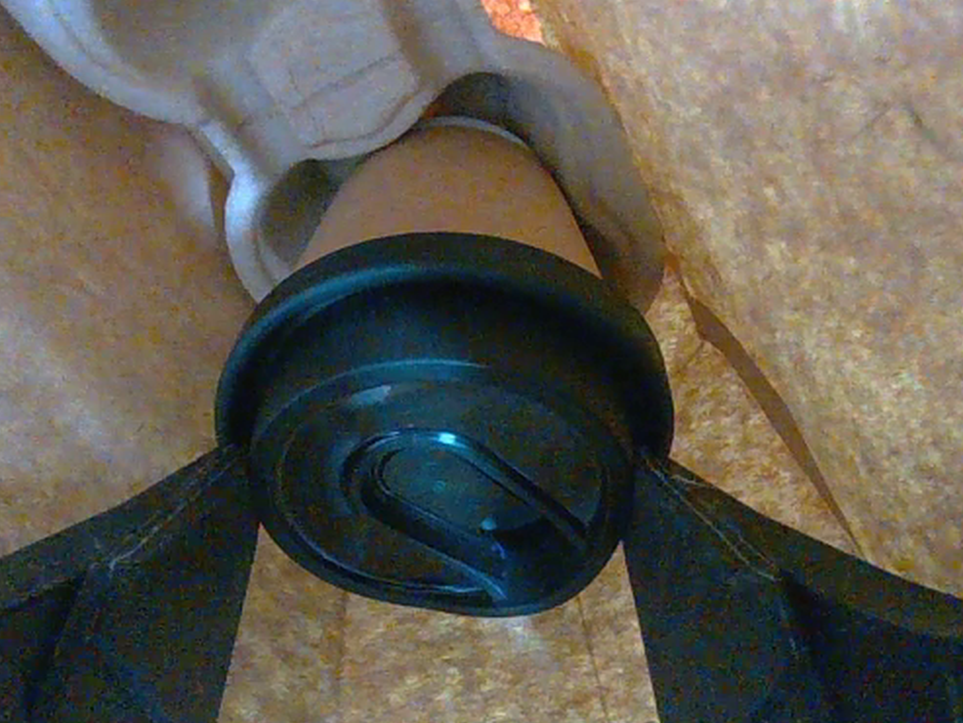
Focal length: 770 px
### How far are the pincers' tips from the single takeout coffee at (428, 509)? Use cm.
1.6 cm

